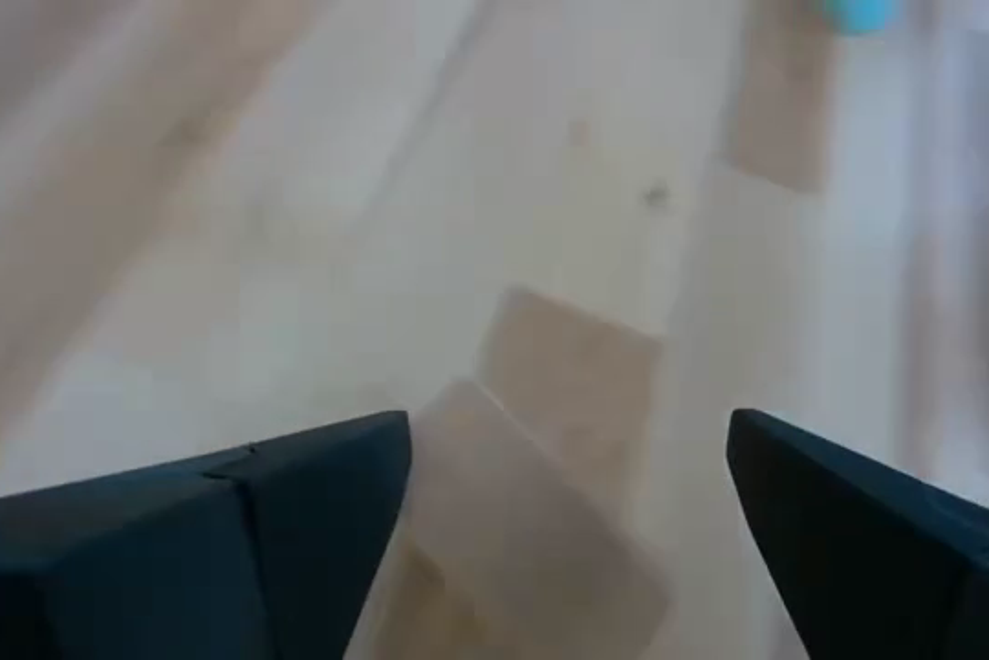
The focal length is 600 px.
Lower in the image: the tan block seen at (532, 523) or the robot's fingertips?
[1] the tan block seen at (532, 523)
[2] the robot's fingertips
[1]
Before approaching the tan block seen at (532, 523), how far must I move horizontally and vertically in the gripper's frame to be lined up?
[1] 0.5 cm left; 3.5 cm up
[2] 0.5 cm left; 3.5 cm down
[2]
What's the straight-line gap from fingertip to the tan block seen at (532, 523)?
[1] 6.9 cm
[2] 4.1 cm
[2]
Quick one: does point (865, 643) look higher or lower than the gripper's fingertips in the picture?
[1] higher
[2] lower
[2]
